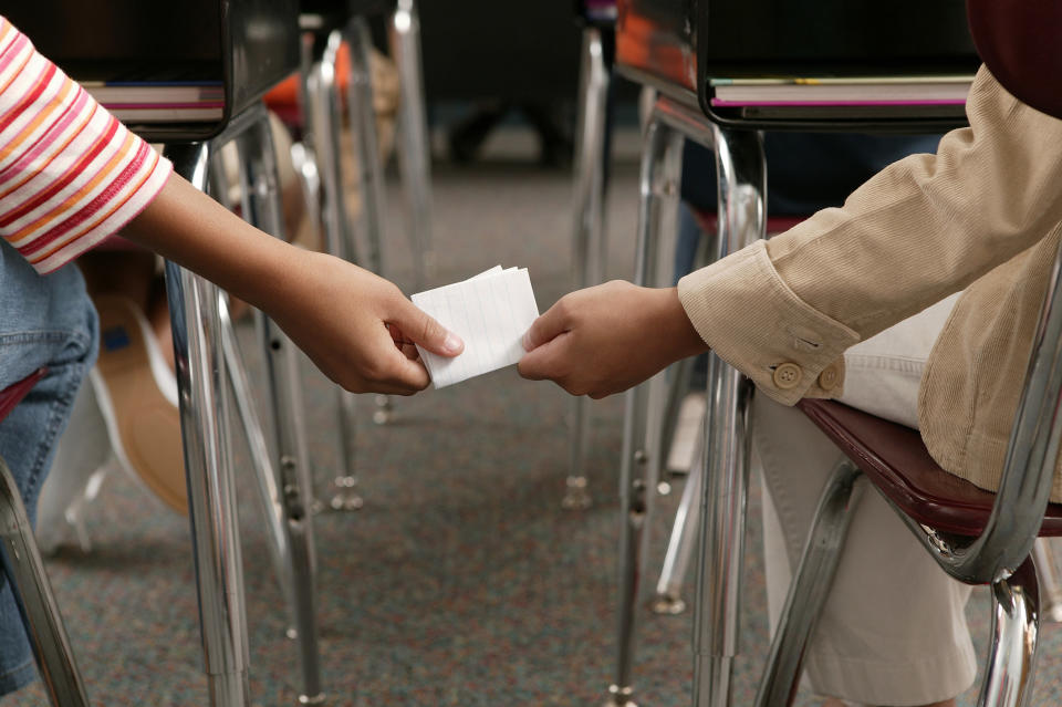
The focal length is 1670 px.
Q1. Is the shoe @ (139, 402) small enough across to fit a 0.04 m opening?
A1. No.

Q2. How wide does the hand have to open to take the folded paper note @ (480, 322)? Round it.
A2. 0.1 m.

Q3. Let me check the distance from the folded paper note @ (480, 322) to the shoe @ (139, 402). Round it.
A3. 0.7 m.

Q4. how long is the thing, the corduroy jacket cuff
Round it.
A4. 0.1 m.

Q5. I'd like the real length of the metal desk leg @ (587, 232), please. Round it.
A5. 0.5 m.

